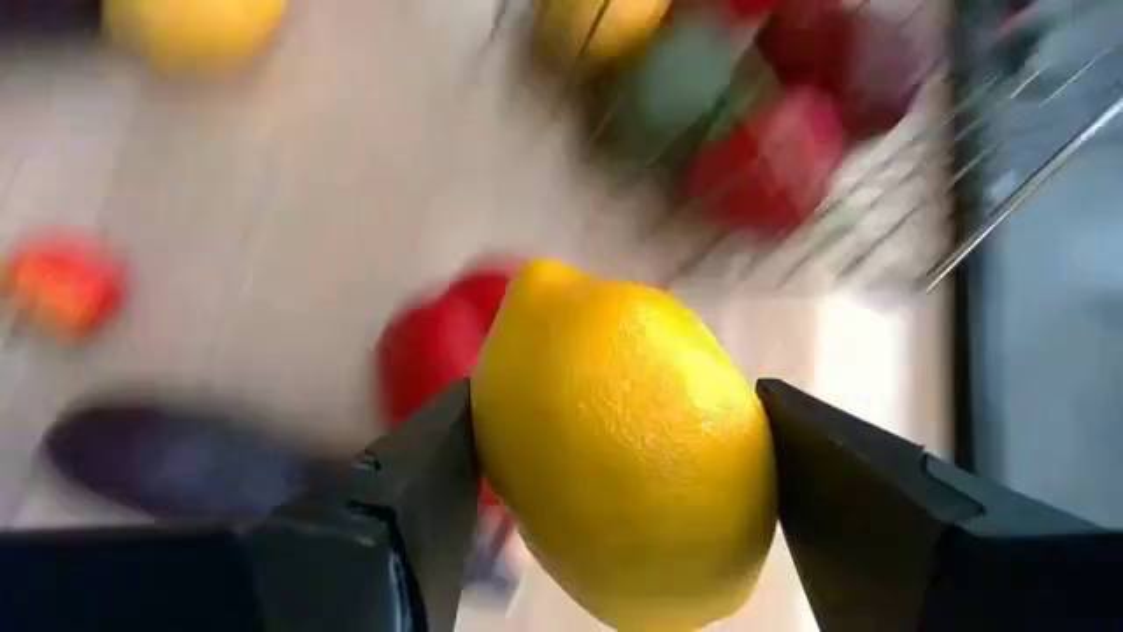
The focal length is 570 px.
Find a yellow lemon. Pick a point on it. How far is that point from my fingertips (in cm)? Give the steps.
Where the fingertips would meet: pixel (616, 414), depth ≈ 10.9 cm
Yellow lemon: pixel (571, 35), depth ≈ 26.1 cm
Forward = object depth - fingertip depth = 26.1 - 10.9 = 15.2 cm
Right of the fingertips ≈ -0.6 cm
Down from the fingertips ≈ -14.7 cm
Distance = sqrt(forward^2 + right^2 + down^2) = sqrt(15.2^2 + (-0.6)^2 + (-14.7)^2) = 21.2 cm
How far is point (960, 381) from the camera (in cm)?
33.2
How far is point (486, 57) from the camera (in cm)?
27.6
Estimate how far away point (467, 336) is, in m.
0.18
